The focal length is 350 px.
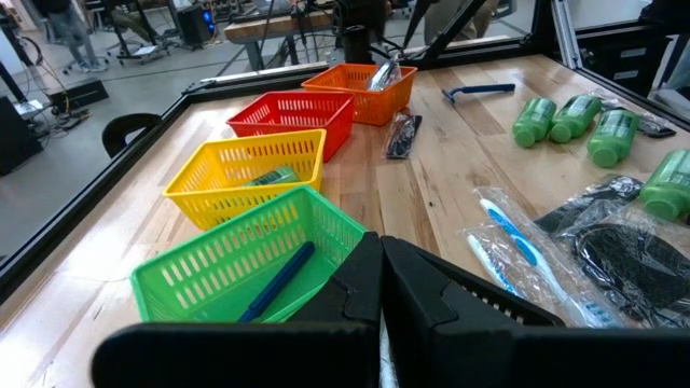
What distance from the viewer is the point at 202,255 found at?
0.307 meters

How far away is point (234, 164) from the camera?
49.5 cm

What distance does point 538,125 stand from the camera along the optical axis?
448mm

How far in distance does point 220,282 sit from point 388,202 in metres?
0.198

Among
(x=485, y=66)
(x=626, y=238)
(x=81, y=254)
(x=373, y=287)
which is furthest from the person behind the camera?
(x=485, y=66)

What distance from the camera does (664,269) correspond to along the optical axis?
26.6 centimetres

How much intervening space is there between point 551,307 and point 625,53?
0.819m

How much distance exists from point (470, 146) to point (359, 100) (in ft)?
0.657

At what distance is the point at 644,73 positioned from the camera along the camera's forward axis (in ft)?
2.643

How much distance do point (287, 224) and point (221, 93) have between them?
61.8 cm

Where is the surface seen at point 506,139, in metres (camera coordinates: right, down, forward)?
(0.220, -0.080, 0.480)

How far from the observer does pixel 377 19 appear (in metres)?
0.661

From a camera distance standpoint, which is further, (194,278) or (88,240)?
(88,240)

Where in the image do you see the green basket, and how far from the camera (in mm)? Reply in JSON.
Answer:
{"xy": [233, 264], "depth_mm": 327}

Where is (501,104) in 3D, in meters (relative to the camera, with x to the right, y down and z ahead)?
(0.258, -0.155, 0.579)

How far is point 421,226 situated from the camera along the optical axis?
358mm

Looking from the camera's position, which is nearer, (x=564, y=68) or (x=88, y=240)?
(x=88, y=240)

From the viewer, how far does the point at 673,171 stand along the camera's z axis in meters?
0.328
